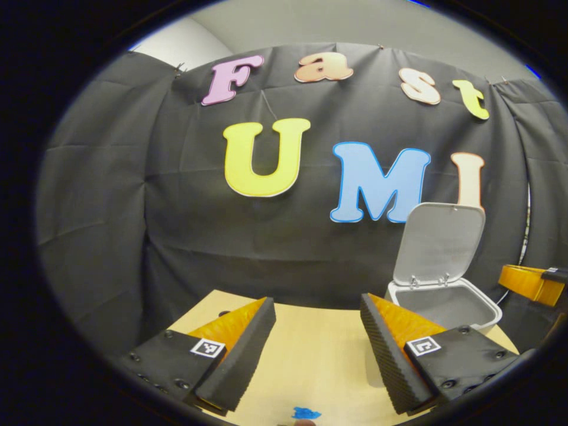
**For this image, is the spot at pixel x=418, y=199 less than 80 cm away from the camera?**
yes

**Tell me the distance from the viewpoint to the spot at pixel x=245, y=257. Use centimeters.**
76 cm, roughly.

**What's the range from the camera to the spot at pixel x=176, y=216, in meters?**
Around 0.81 m.

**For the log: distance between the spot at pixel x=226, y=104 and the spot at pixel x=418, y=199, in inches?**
Looks like 37 in.

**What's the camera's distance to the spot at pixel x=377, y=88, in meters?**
That's 0.56 m.

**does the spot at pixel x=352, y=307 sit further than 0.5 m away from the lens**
yes

